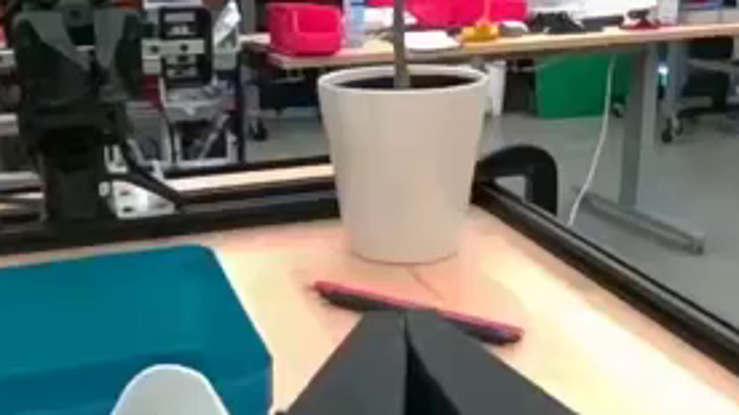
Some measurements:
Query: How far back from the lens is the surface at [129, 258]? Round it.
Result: 52 centimeters.
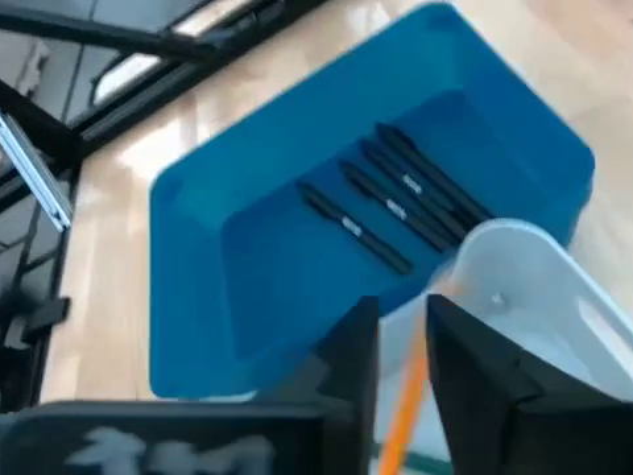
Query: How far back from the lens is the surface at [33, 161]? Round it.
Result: 52 centimeters.
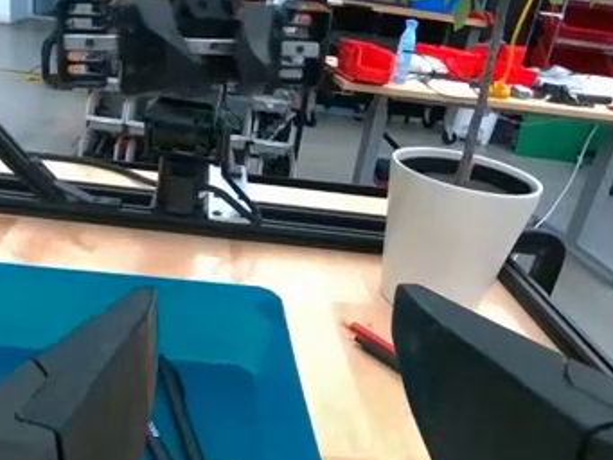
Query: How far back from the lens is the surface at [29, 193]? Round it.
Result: 61 centimeters.
